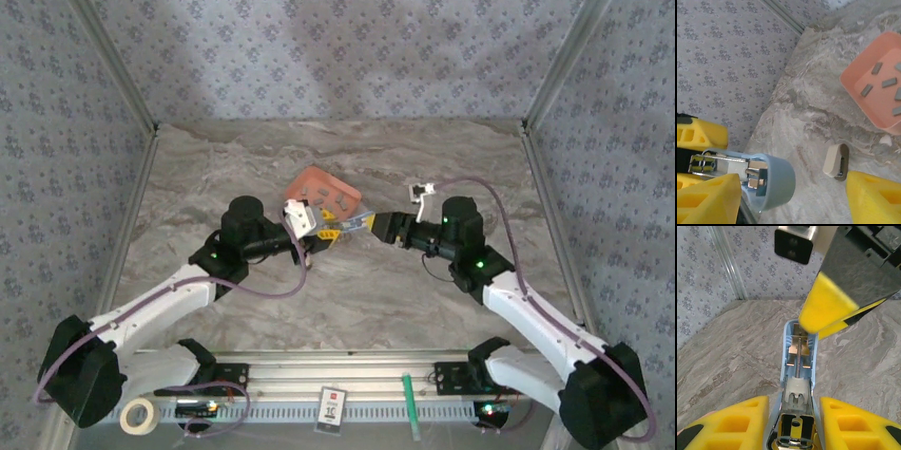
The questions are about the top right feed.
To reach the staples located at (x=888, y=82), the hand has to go right.
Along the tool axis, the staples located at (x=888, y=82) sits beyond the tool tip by 259 mm.
